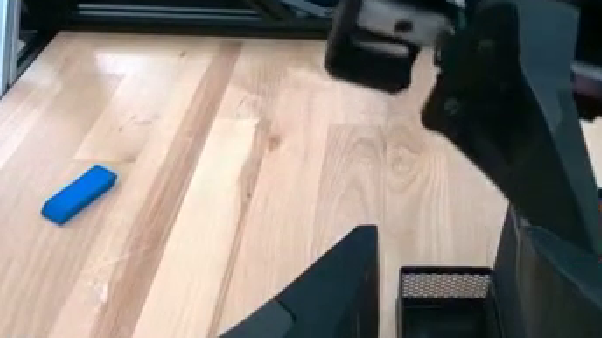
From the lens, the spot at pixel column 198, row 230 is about 39.1 centimetres away.
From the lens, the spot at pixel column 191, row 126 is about 46.9 centimetres away.
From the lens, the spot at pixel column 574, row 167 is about 13.6 centimetres away.
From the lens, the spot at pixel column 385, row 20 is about 17.8 centimetres away.
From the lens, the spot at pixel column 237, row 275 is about 36.1 centimetres away.
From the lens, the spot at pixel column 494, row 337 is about 29.7 centimetres away.
